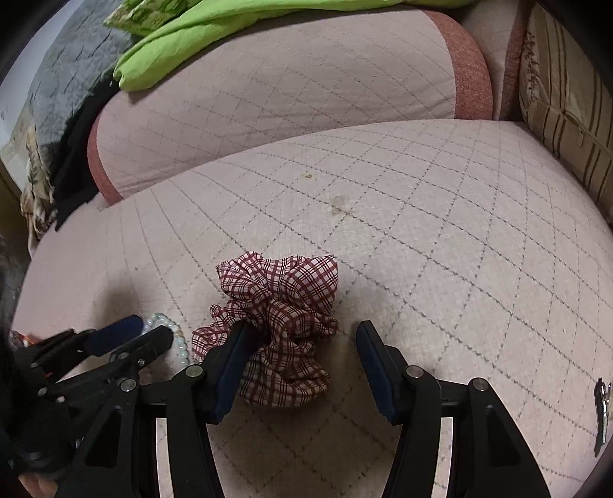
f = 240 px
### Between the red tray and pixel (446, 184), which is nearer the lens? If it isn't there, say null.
null

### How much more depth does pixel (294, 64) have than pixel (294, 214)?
4.0 centimeters.

